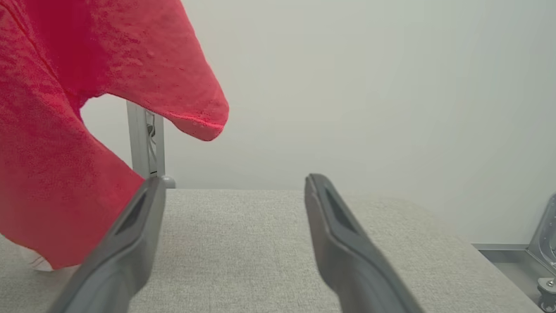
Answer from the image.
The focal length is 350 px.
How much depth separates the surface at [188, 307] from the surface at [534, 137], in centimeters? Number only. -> 53.1
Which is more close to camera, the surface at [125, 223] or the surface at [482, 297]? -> surface at [125, 223]
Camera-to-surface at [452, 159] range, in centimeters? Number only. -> 81.0
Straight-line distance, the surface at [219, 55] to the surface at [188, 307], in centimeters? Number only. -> 49.5
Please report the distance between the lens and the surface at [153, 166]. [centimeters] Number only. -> 74.2
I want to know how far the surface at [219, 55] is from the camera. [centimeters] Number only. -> 65.8
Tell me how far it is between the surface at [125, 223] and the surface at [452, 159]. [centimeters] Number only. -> 83.3
